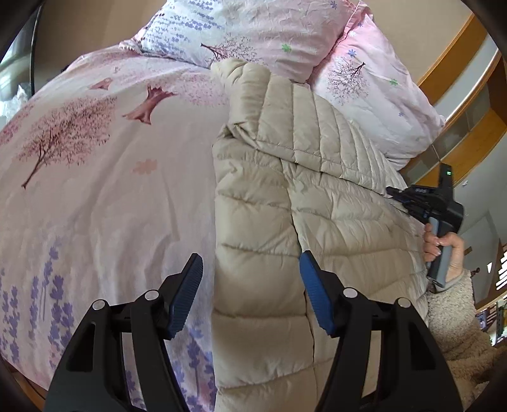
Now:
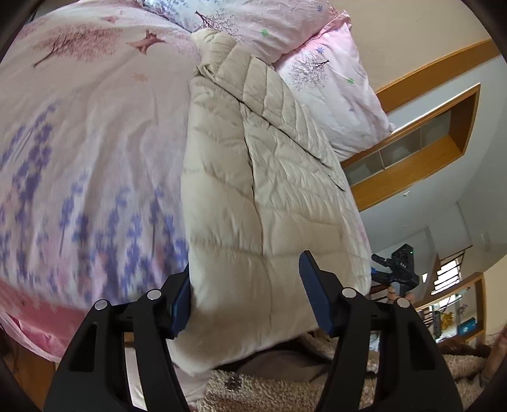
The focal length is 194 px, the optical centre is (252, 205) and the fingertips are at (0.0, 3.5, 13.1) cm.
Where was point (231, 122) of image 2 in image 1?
[273, 205]
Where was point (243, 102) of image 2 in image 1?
[293, 162]
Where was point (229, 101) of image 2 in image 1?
[270, 169]
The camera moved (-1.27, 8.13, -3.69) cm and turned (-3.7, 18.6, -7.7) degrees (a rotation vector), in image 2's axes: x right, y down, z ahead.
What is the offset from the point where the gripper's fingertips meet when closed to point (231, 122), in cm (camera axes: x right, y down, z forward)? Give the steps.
In image 1: (273, 205)
Lens distortion: too large to triangulate
Depth ≈ 19.9 cm
Right of the camera ≈ -2.3 cm
Down from the camera ≈ -9.1 cm
From the fingertips = (right, down, depth) - fingertips = (-2.3, -9.1, 19.9) - (0.0, 3.5, 13.1) = (-2.3, -12.6, 6.8) cm
Between the fingers? no
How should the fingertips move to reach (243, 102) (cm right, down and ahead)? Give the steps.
In image 1: (293, 162)
Lens distortion: too large to triangulate
Depth ≈ 24.9 cm
Right of the camera ≈ -1.3 cm
Down from the camera ≈ -14.7 cm
From the fingertips = (right, down, depth) - fingertips = (-1.3, -14.7, 24.9) - (0.0, 3.5, 13.1) = (-1.3, -18.2, 11.8) cm
Between the fingers? no
